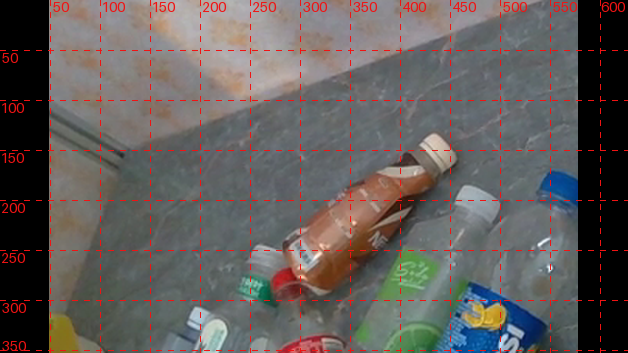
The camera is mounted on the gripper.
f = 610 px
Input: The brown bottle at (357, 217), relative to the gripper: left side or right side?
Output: left
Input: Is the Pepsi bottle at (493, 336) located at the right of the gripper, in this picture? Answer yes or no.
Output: yes
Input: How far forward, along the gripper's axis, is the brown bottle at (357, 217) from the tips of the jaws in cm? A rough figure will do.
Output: 34 cm
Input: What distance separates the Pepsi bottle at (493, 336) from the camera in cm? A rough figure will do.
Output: 37 cm
